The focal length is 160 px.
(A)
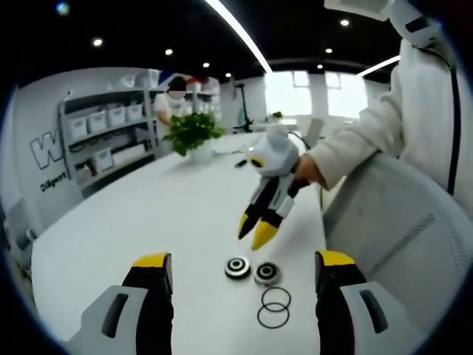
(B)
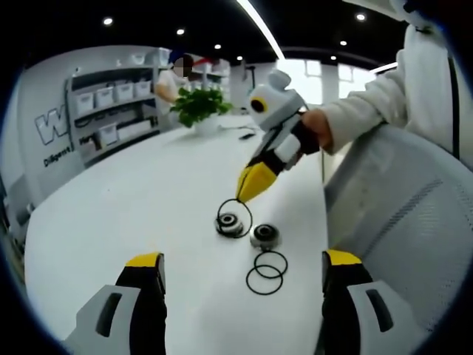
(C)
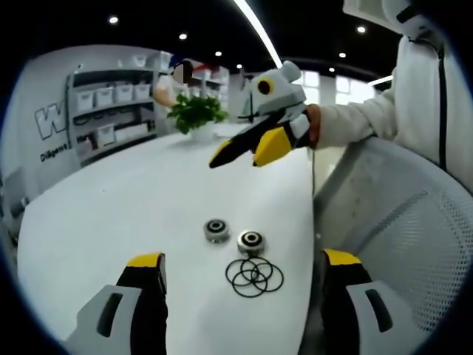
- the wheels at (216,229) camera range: 24.0 centimeters.
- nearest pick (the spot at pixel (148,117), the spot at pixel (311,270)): The spot at pixel (311,270).
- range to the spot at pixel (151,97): 191.7 centimeters.
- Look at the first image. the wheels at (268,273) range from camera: 21.1 centimeters.
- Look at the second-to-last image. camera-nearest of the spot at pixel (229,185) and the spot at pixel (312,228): The spot at pixel (312,228).
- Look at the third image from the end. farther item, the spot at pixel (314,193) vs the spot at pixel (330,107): The spot at pixel (330,107).
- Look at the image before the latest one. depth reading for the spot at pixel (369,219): 19.4 centimeters.
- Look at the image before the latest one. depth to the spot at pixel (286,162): 18.2 centimeters.
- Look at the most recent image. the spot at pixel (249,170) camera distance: 51.5 centimeters.
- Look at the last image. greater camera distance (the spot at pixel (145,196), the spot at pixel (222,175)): The spot at pixel (222,175).
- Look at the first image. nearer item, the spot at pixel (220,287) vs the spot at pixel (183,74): The spot at pixel (220,287).
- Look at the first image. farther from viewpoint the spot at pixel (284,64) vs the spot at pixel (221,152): The spot at pixel (284,64).
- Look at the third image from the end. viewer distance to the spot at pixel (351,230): 25.7 centimeters.
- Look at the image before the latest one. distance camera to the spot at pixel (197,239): 22.9 centimeters.
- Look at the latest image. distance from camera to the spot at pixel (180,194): 37.2 centimeters.
